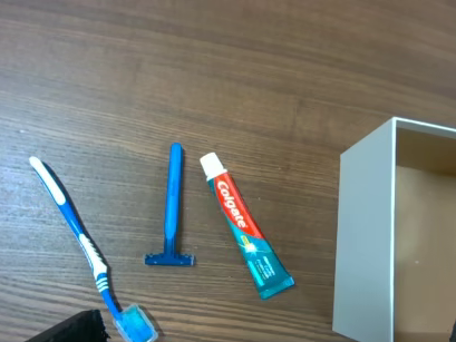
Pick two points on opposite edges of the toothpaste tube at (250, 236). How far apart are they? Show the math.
Actual size ~ 14.2 cm
Edge pixels: (209, 154), (278, 291)
Size in pixels = sqrt((278 - 209)**2 + (291 - 154)**2) = 153 px
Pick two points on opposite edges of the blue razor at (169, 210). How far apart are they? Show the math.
Actual size ~ 10.2 cm
Edge pixels: (169, 155), (169, 265)
Size in pixels = 265 - 155 = 110 px
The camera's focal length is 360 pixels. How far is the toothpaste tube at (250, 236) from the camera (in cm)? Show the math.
Depth = focal length * actual size / size in pixels = 360 * 14.2 / 153 = 33.4 cm
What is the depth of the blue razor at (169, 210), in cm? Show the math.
Depth = focal length * actual size / size in pixels = 360 * 10.2 / 110 = 33.4 cm
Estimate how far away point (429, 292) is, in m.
0.389
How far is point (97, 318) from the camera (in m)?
0.092
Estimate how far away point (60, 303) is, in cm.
29.9
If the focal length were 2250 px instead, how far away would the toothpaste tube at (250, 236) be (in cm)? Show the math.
Depth = focal length * actual size / size in pixels = 2250 * 14.2 / 153 = 208.8 cm
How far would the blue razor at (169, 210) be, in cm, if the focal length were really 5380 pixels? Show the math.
Depth = focal length * actual size / size in pixels = 5380 * 10.2 / 110 = 498.9 cm
